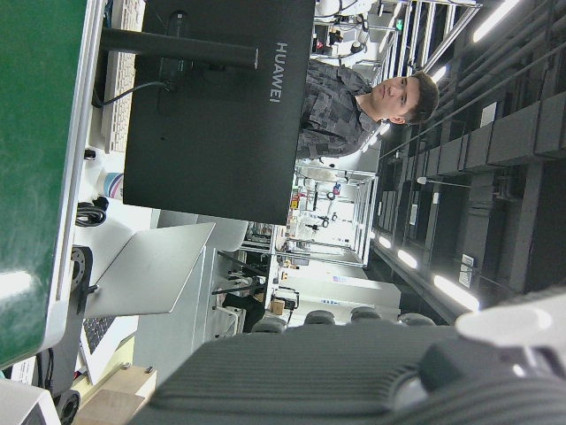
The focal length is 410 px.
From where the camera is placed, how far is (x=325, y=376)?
0.298 feet

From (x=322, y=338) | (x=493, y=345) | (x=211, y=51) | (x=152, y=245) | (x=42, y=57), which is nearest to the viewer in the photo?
(x=493, y=345)

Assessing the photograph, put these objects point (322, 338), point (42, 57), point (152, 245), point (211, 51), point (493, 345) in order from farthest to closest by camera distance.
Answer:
point (152, 245)
point (211, 51)
point (42, 57)
point (322, 338)
point (493, 345)

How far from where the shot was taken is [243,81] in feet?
2.41

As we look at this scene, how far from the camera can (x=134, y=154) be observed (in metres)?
0.78

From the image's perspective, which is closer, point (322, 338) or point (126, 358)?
point (322, 338)

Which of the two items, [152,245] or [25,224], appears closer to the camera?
[25,224]

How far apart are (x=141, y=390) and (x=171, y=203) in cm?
47.6

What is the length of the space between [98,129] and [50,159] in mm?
534

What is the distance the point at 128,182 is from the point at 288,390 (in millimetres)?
769

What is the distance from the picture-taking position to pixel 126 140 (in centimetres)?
80.4

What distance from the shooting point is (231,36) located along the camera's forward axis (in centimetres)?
73.4

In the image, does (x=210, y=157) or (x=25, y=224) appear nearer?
(x=25, y=224)

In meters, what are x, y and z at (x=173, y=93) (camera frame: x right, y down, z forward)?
(-0.202, -0.224, 0.751)

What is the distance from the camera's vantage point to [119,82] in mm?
773

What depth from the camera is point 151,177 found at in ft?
2.55

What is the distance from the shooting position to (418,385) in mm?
85

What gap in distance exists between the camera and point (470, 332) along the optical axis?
90mm

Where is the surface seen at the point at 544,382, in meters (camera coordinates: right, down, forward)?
(0.046, 0.029, 0.072)

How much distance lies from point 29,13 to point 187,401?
266 millimetres

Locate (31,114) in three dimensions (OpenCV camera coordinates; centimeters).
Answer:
(-16.0, -6.4, 25.9)

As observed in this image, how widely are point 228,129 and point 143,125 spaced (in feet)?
0.53

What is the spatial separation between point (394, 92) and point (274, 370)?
1487 mm
